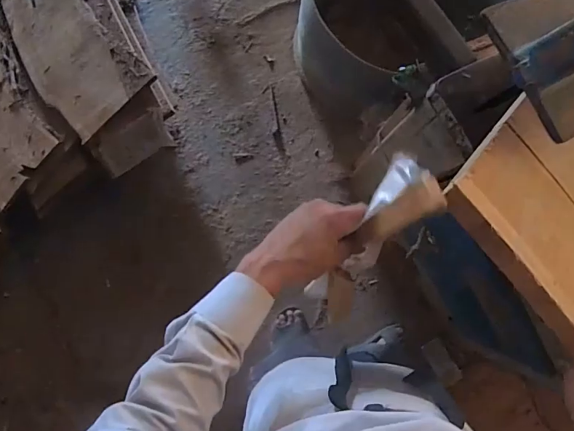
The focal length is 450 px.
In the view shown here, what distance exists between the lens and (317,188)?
1.492 metres

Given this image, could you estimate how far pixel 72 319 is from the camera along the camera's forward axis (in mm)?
1197

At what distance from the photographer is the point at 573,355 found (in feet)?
1.406

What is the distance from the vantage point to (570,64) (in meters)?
0.390

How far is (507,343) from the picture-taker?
2.907 ft

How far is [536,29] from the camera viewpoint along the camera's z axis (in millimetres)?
452

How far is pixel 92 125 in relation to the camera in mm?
1191

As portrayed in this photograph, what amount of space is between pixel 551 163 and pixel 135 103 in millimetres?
1083

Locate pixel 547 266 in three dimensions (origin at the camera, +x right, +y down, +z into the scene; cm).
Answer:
(29.4, 5.0, 44.3)

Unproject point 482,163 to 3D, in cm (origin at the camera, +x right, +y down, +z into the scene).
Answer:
(21.4, -6.4, 46.2)

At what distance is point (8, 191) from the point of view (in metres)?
1.194

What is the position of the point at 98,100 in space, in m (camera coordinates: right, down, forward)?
(-0.551, -0.346, 1.180)

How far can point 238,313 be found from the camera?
441mm
